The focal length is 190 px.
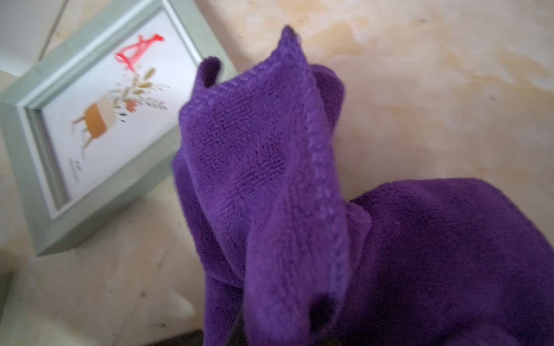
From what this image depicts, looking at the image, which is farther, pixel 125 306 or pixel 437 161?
pixel 125 306

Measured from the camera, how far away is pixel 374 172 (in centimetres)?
12.7

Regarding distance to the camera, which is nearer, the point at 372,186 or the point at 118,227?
the point at 372,186

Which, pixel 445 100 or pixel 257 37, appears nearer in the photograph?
pixel 445 100

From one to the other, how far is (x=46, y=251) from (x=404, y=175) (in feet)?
0.863

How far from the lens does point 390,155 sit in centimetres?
12.7

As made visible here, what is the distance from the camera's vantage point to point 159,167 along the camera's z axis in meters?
0.139

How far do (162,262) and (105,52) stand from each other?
181mm

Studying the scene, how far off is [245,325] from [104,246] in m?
0.151

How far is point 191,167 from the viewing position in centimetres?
8.5

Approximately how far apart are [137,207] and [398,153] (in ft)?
0.636

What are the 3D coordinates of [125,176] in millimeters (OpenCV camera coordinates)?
(-107, 4, 137)

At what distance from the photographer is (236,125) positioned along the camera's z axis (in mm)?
78

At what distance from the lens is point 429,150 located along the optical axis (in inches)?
4.85

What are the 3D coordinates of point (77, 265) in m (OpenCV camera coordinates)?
(-0.159, 0.071, 0.154)

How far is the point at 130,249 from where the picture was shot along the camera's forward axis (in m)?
0.149

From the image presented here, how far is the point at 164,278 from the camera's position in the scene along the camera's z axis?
14.1 cm
